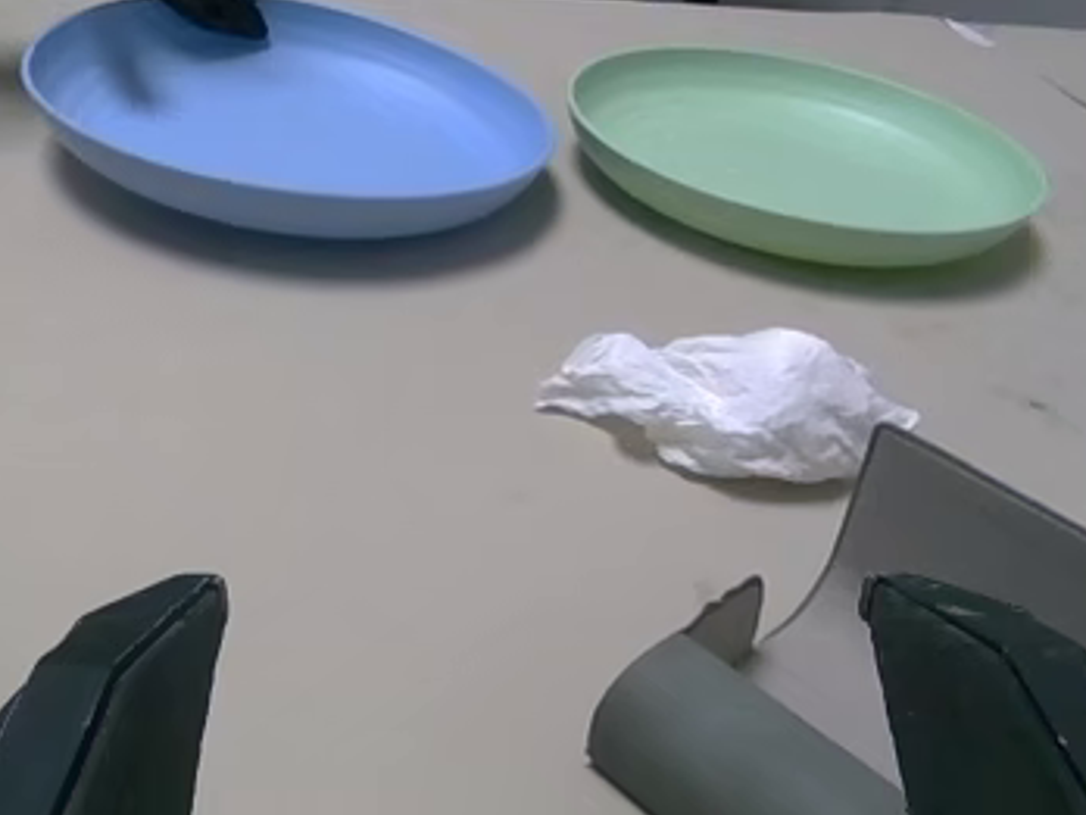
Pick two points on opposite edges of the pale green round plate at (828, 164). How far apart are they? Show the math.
Actual size ≈ 18.4 cm
Endpoints: (573, 113), (1038, 206)
Apparent size = √((1038 - 573)² + (206 - 113)²) = 474 px
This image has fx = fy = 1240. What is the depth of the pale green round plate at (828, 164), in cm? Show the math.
Distance = focal length × actual size / apparent size = 1240 × 18.4 / 474 = 48.1 cm
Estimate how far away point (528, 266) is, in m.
0.418
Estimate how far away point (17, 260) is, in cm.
37.0
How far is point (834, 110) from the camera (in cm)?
56.1
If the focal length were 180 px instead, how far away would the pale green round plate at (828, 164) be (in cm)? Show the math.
Distance = focal length × actual size / apparent size = 180 × 18.4 / 474 = 7.0 cm
